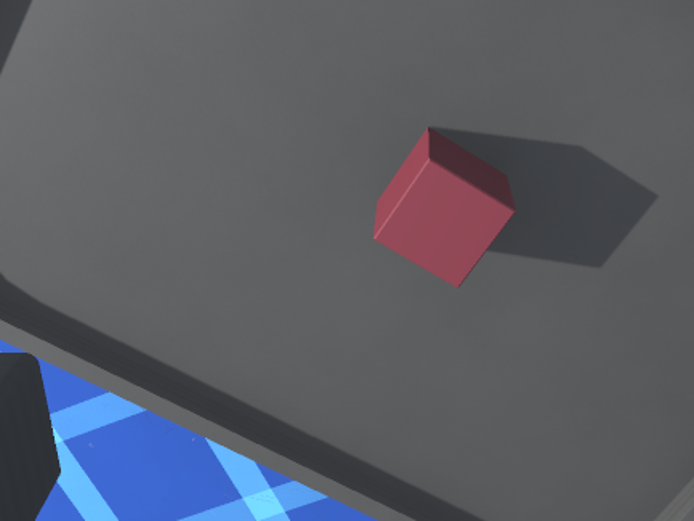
**my fingertips and the tray at [258, 111], less than 4 in apart? Reply YES or NO.**
NO.

**The block at [443, 209] within 10 in of the fingers' ends? Reply YES or NO.**
YES.

**Along the approach axis only, how far from the fingertips to the point at [597, 103]? Round it.**
7 in.

**The gripper tips — how far from the point at [491, 286]? Round it.**
7 in.

**lateral delta fingertips to the point at [597, 103]
Round it.**
Right by 2 in.

